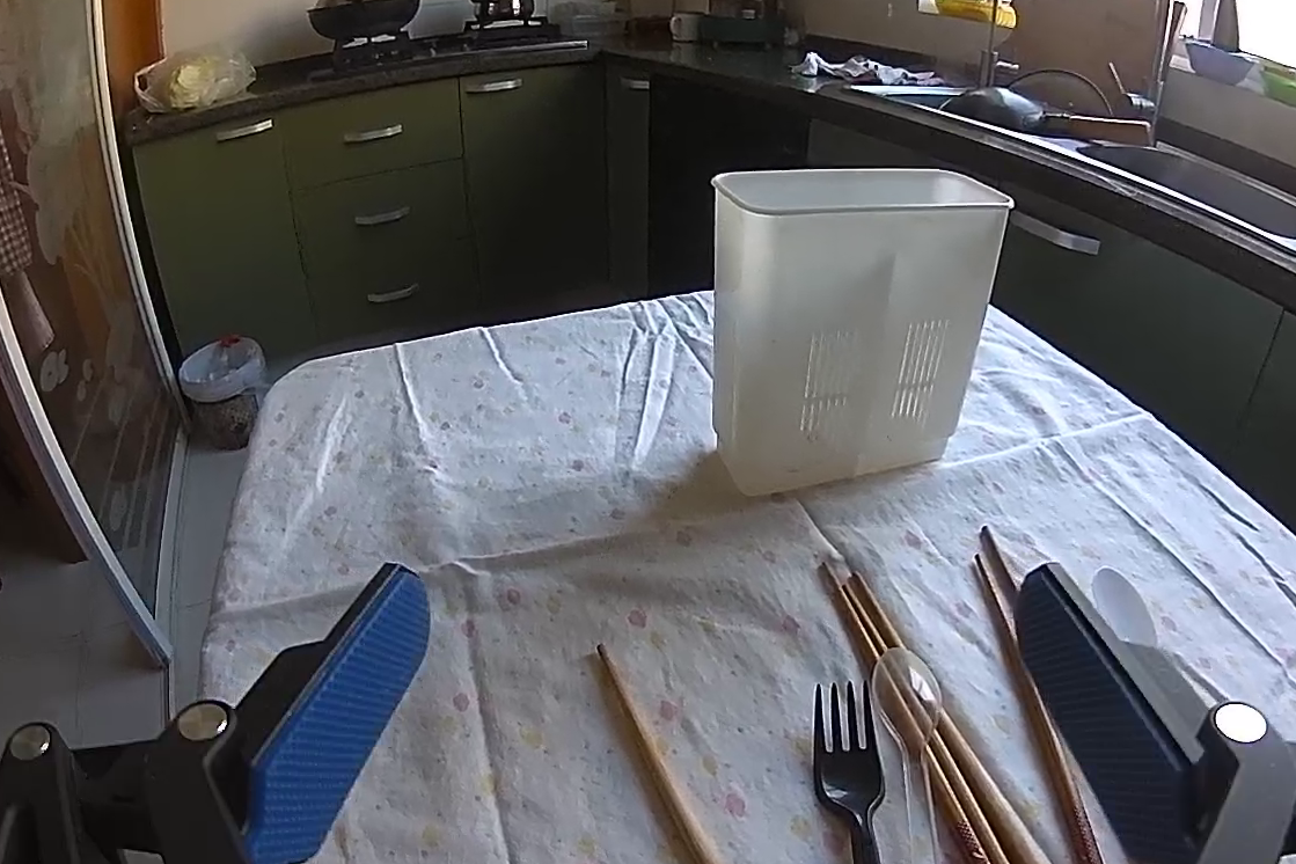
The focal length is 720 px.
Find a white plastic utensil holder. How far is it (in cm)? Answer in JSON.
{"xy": [855, 326], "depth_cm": 33.4}
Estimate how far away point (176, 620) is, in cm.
101.5
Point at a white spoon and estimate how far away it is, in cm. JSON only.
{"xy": [1121, 603], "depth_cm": 29.7}
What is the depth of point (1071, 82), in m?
1.131
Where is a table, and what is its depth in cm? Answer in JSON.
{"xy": [447, 451], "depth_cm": 39.6}
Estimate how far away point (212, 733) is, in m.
0.060
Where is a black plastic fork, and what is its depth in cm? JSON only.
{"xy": [859, 822], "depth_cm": 21.4}
